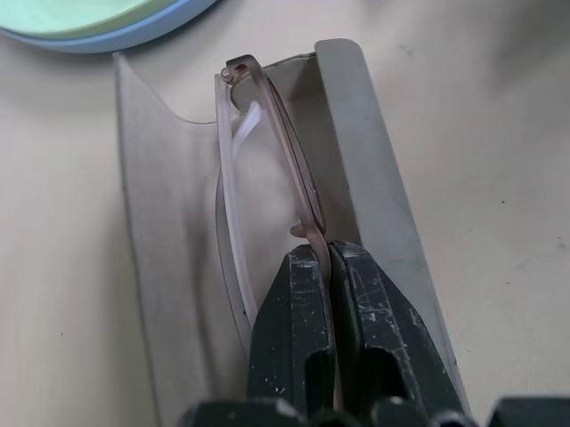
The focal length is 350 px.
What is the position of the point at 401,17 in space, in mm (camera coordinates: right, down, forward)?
(54, -93, 162)

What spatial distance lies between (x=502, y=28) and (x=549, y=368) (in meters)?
0.14

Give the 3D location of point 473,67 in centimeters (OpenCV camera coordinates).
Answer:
(8.2, -6.4, 15.0)

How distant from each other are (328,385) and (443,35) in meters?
0.16

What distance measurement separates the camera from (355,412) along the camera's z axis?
6.7 centimetres

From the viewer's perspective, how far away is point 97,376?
0.487 feet

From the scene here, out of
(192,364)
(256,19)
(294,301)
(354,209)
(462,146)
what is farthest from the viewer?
(256,19)

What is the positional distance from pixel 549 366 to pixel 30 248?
0.23 metres

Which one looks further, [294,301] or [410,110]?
[410,110]

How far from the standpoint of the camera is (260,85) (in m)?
0.12

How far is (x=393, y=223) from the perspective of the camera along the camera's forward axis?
0.12 metres

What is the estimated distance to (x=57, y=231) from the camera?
169mm

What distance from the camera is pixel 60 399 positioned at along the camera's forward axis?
0.489 feet

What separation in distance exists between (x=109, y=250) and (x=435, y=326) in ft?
0.46

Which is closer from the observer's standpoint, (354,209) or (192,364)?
(192,364)

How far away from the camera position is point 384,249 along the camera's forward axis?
11.3 cm

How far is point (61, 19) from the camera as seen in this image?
0.576ft

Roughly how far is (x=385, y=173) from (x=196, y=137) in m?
0.08

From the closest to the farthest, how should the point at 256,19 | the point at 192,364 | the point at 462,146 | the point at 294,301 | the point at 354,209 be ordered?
the point at 294,301 → the point at 192,364 → the point at 354,209 → the point at 462,146 → the point at 256,19

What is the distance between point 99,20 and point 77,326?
14.0cm

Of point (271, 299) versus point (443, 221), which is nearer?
point (271, 299)

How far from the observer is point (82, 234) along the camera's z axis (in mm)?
166

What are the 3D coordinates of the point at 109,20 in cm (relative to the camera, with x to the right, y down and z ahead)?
(-8.0, -9.0, 15.8)
